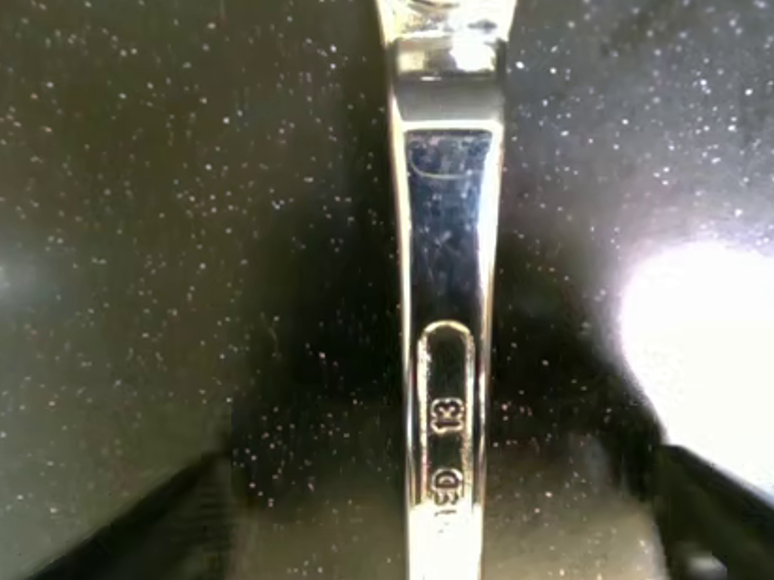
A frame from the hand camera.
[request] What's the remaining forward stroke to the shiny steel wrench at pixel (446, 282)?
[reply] 9 millimeters
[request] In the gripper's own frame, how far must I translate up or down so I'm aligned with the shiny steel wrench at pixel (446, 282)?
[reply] 33 millimeters up
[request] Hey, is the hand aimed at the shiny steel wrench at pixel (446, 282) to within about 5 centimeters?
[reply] yes
